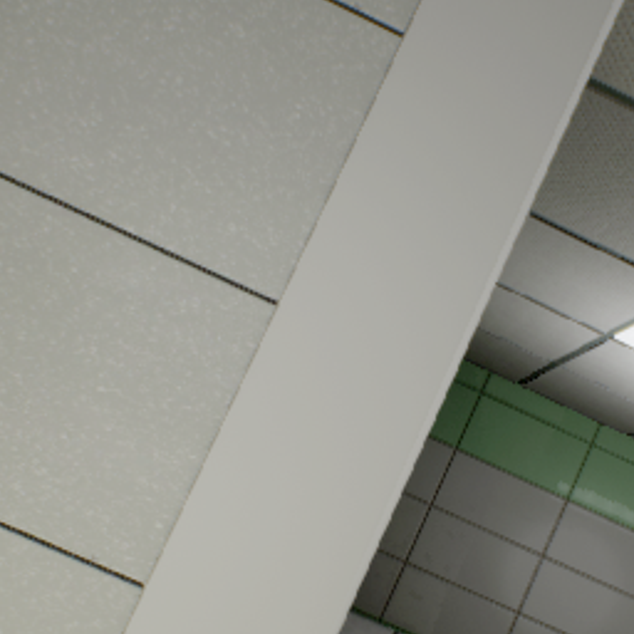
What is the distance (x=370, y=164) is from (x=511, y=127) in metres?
0.24

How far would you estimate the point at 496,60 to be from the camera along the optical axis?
1.35 metres

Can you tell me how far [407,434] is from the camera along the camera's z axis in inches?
47.8

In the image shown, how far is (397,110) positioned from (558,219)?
2192 mm

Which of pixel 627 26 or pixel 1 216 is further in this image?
pixel 627 26

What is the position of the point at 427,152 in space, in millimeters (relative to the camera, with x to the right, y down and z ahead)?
(181, -249, 1313)

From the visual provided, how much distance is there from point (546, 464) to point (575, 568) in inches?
34.5

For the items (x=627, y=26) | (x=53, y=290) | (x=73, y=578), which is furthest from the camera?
(x=627, y=26)

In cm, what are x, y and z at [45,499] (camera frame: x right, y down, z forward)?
(-41, 29, 123)

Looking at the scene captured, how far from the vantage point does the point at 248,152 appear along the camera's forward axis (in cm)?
135

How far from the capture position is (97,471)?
4.06ft

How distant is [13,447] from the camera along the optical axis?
125 cm

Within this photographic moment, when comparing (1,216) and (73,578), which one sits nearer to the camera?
(73,578)

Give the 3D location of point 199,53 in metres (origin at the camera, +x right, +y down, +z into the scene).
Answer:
(-0.18, -0.40, 1.38)

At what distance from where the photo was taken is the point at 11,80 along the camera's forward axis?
137cm

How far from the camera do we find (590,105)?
2.54 m

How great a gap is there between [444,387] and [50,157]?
71 centimetres

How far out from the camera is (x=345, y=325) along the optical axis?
125 centimetres

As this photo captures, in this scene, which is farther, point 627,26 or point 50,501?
point 627,26

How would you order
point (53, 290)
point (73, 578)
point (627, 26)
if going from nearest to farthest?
point (73, 578), point (53, 290), point (627, 26)

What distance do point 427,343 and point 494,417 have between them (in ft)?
17.1

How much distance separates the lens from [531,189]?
1301mm

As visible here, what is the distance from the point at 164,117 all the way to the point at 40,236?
0.88 feet
